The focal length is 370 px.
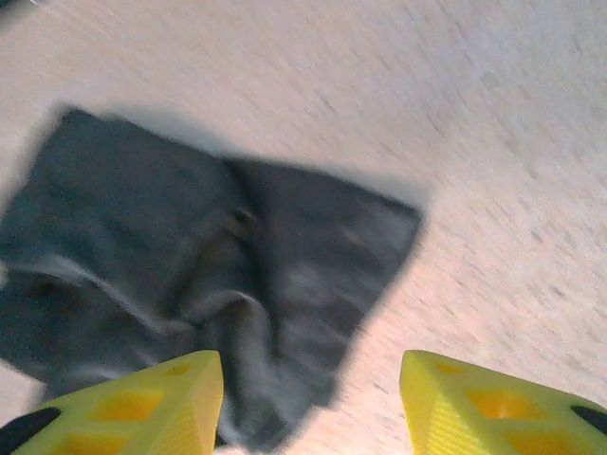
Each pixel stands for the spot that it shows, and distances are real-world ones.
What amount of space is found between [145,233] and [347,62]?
183mm

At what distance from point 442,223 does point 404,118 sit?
7.3cm

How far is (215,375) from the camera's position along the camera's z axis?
0.291 ft

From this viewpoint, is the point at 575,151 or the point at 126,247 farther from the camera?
the point at 126,247

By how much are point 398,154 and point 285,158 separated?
0.083 m

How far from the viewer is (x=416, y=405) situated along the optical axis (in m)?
0.081

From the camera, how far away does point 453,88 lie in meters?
0.231

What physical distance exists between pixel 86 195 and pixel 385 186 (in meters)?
0.221

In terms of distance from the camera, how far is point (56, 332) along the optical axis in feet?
0.834

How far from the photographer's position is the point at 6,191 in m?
0.415

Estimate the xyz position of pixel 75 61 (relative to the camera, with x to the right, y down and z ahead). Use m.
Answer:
(-0.244, -0.181, 0.391)

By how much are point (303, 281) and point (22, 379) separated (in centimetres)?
33.5

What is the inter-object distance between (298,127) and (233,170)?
58 mm

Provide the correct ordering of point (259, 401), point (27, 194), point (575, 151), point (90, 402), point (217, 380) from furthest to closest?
point (27, 194) > point (259, 401) > point (575, 151) > point (217, 380) > point (90, 402)

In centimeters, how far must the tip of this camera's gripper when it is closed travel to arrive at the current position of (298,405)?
16.3

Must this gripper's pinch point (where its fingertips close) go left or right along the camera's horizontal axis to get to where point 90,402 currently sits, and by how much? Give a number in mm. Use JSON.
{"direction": "left", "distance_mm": 40}

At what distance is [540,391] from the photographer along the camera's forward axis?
6.8 cm

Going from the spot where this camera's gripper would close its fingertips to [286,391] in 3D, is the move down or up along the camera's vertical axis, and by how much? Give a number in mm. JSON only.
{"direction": "down", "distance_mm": 65}

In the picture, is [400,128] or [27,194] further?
[27,194]

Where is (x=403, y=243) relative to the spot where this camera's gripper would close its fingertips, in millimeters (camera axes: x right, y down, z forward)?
(58, -27, 131)

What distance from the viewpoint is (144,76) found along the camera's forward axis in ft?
1.131

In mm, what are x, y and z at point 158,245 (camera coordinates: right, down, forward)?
(-94, 9, 237)

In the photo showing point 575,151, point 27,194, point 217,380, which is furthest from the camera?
point 27,194

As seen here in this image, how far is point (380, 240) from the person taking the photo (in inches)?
8.89

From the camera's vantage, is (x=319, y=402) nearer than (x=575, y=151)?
No

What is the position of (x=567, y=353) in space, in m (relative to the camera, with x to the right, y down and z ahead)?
(0.137, 0.064, 0.192)

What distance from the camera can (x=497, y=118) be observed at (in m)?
0.219
